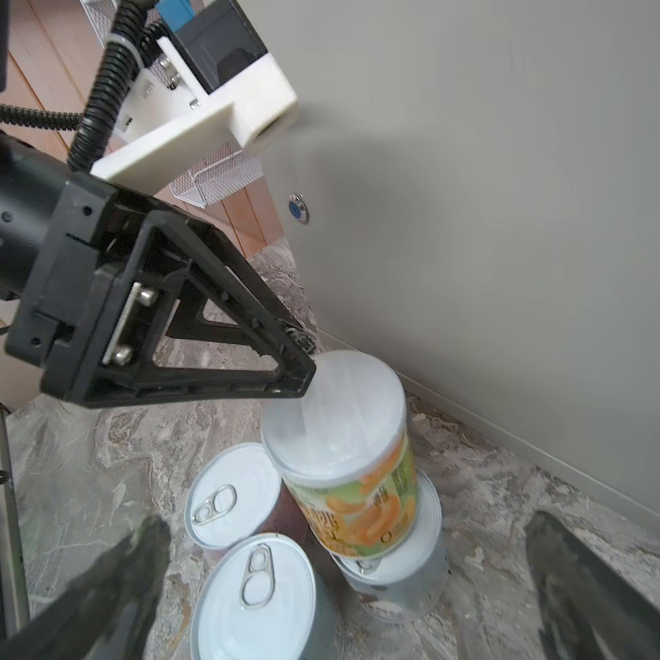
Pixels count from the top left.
Does the end effector need a leftward or rightward shift to align with the bottom short can at 403,565?
Answer:
Right
Find the gripper-frame vertical offset from the pointing axis to the bottom short can at 403,565. Roughly is fine.
Answer:
118 millimetres down
How far forward, along the gripper's axis, is the bottom short can at 403,565 from the tips of the jaws? Roughly is fine.
Answer:
64 millimetres
